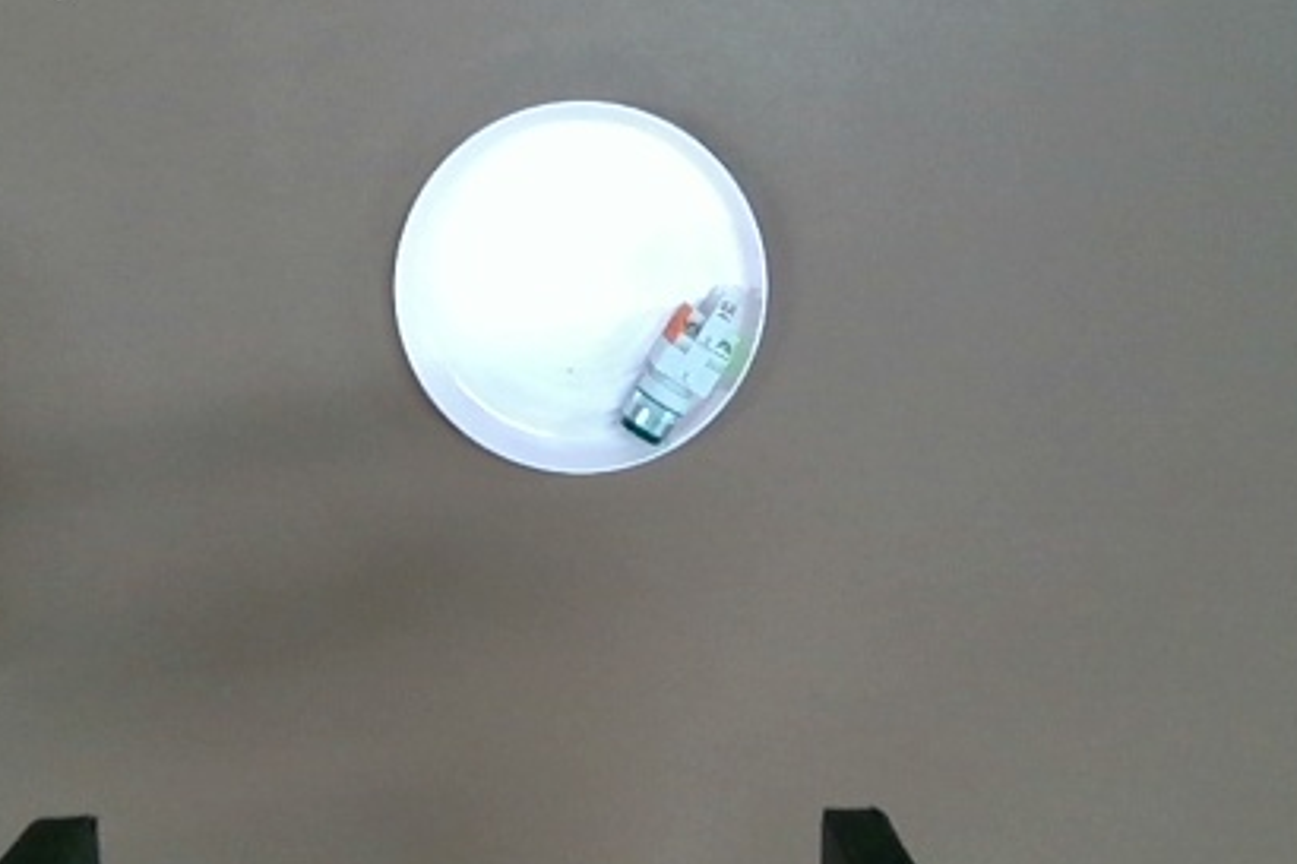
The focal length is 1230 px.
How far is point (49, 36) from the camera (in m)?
0.609
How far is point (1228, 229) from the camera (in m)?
0.613
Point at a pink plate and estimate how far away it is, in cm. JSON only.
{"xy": [539, 261], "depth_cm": 61.9}
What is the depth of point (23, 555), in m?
0.653
